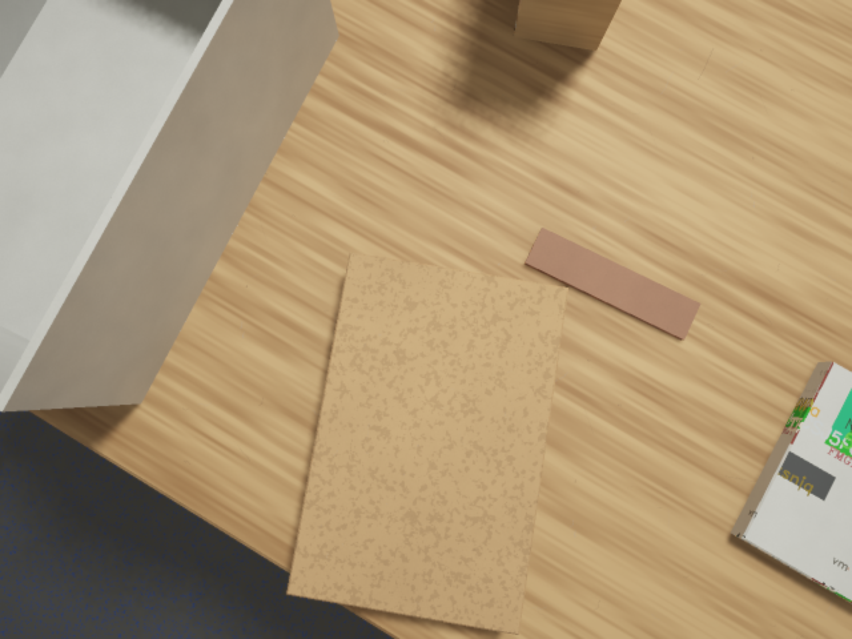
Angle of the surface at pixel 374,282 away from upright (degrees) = 90
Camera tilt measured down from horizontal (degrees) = 84
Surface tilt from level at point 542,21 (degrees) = 90
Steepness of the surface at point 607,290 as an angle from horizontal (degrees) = 0
